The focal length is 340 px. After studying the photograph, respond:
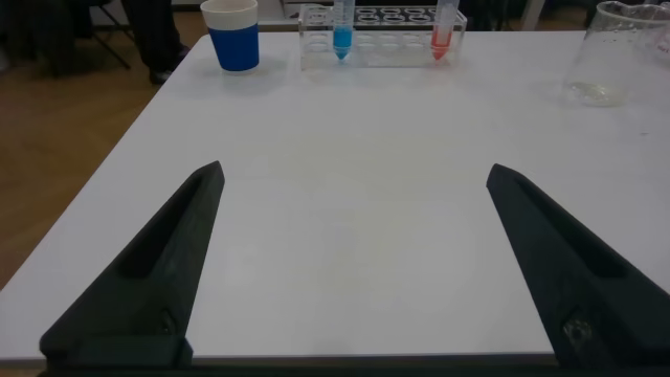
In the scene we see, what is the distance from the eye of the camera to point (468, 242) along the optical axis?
0.278m

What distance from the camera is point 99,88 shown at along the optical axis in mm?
2012

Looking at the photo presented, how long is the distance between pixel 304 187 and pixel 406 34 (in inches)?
12.63

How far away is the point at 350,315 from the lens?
0.232 meters

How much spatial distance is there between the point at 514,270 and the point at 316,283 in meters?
0.151

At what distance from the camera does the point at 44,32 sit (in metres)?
1.939

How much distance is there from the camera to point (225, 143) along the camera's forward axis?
14.91 inches

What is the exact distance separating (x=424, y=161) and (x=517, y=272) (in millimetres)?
141

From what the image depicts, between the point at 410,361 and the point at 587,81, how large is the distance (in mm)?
422

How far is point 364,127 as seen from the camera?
1.315 feet

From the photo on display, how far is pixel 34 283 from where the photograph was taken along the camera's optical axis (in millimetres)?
251

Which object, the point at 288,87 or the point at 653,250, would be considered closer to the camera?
the point at 653,250

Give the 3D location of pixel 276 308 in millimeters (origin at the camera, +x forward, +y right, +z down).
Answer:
(237, -37, 85)

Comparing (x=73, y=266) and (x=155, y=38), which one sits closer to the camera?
(x=73, y=266)

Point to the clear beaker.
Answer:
(618,52)

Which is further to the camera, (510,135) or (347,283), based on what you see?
(510,135)

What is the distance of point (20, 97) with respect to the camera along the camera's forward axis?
1938 millimetres

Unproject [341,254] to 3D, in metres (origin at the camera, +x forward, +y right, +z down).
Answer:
(0.269, 0.010, 0.054)
